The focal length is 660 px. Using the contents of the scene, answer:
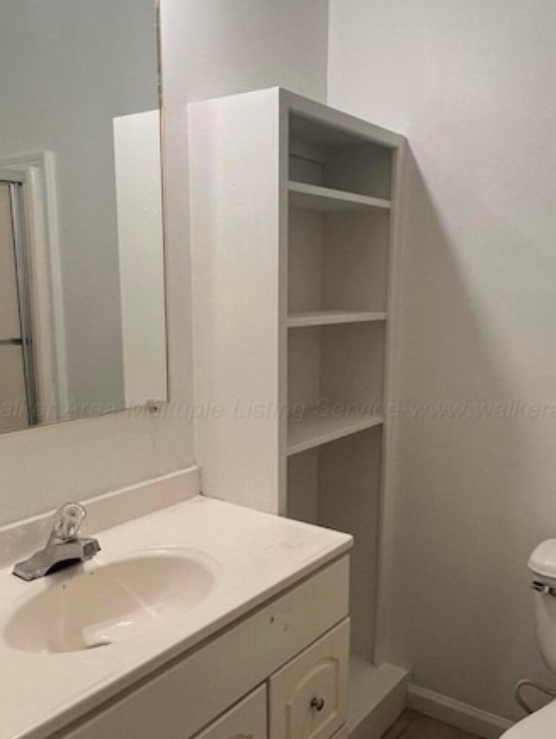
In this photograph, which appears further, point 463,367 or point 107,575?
point 463,367

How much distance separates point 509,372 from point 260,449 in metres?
0.74

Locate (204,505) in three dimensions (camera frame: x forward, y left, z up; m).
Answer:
(1.64, 0.18, -0.34)

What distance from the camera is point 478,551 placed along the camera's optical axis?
1906mm

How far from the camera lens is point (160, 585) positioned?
137 centimetres

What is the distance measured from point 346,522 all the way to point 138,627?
94 centimetres

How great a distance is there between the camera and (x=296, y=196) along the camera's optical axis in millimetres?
1704

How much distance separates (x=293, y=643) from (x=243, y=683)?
0.15 metres

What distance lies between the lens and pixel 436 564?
1997mm

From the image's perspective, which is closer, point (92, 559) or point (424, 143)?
point (92, 559)

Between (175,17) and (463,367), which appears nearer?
(175,17)

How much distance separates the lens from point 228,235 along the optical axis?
1575 millimetres

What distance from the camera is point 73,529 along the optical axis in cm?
130

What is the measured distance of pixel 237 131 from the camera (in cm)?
153

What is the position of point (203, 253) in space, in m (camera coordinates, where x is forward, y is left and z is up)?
(1.61, 0.17, 0.27)

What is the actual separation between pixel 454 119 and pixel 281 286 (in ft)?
2.47

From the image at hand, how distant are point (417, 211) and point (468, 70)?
0.38m

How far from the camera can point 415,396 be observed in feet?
6.51

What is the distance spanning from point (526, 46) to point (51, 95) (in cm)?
116

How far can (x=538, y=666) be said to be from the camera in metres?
1.83

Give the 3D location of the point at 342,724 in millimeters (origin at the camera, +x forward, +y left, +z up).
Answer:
(1471, -151, -822)
